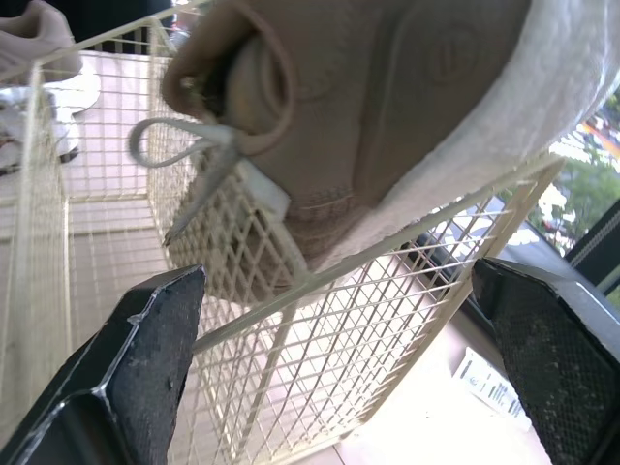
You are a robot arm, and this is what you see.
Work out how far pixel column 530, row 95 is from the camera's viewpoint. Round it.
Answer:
around 9 centimetres
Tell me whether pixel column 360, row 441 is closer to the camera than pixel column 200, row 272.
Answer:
no
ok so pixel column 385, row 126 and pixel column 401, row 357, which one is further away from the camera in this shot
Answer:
pixel column 401, row 357
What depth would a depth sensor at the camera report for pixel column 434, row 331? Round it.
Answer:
around 19 centimetres
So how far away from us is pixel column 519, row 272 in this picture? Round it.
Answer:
around 8 centimetres
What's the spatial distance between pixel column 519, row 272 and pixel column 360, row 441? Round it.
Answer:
around 22 centimetres
